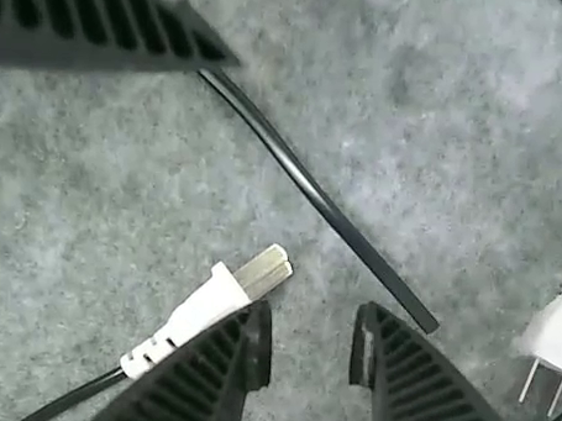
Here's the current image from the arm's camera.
<question>Along the viewing direction, how far away is point (147, 224), in mm? A rough figure will do.</question>
<answer>163 mm.</answer>
<question>How far is the white plug located at (208, 300) from me, looking through this camera, in mm? A rough figure will do.</question>
<answer>156 mm.</answer>
<question>Camera-to-point (53, 409) range, in mm? A rough figure will do.</question>
<answer>161 mm.</answer>
<question>What's the distance from my viewpoint to point (516, 362), in mm? A rough figure will do.</question>
<answer>176 mm.</answer>
<question>What's the z-distance of point (530, 54) from the camera, in mm? A rough figure will do.</question>
<answer>175 mm.</answer>
